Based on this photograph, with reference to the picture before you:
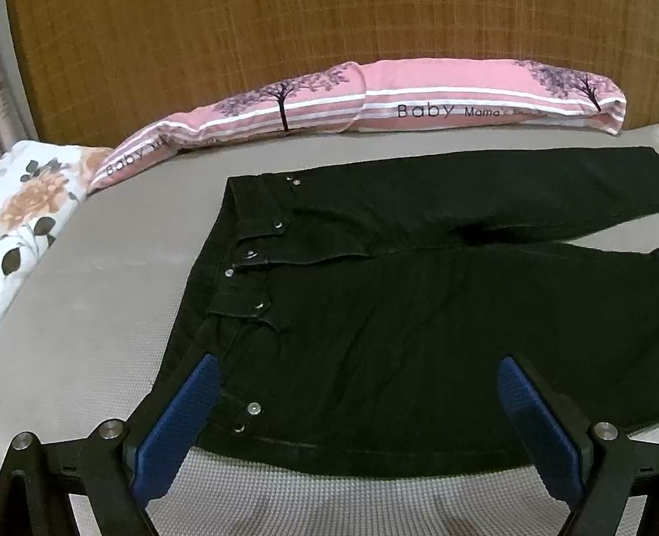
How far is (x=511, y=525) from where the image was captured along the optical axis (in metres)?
0.160

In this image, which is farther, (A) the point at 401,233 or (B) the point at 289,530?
(A) the point at 401,233

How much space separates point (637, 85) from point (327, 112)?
0.782 meters

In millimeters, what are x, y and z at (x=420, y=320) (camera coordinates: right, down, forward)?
(71, 42, 275)

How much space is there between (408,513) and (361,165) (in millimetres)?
387

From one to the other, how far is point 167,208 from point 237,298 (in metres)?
0.265

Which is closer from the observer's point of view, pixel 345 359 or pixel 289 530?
pixel 289 530

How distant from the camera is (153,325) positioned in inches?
13.03

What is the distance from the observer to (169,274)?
0.386 m

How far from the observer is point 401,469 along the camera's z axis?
20.0cm

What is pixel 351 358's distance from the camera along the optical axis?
26.1cm

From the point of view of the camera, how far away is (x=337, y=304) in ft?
0.980

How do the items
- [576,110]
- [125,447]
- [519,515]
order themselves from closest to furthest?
[125,447]
[519,515]
[576,110]

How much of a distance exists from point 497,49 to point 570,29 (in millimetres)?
195

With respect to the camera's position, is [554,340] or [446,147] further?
[446,147]

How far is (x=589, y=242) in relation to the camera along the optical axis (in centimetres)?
32.3

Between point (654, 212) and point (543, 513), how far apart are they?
429 mm

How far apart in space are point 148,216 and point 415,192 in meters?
0.383

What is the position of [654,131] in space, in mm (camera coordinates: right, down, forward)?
(757, -315, 529)

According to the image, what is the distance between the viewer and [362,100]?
54.0cm

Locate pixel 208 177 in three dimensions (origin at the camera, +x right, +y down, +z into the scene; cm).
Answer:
(-19.9, -14.5, 54.6)

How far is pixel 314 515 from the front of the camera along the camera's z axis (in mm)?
191

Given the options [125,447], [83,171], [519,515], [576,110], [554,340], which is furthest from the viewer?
[83,171]
